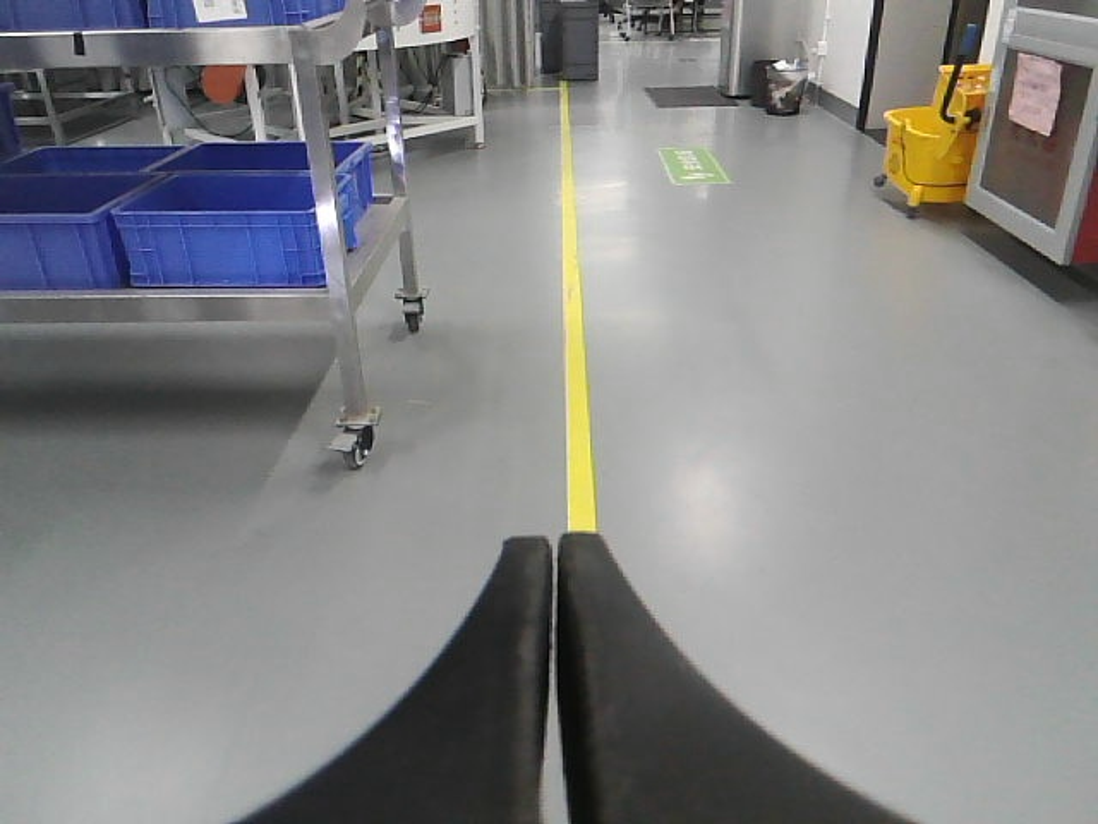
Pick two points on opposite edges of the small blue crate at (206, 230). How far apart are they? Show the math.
Real size ~ 39.9 cm
Opposite edges: (120, 230), (318, 230)
Size in pixels = 318 - 120 = 198 px
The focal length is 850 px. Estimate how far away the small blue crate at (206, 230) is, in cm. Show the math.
Distance = focal length * real size / size in pixels = 850 * 39.9 / 198 = 171.3 cm
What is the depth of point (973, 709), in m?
1.24
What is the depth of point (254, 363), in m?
2.36
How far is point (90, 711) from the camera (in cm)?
121.6
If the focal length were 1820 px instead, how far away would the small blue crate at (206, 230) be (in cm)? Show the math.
Distance = focal length * real size / size in pixels = 1820 * 39.9 / 198 = 366.8 cm
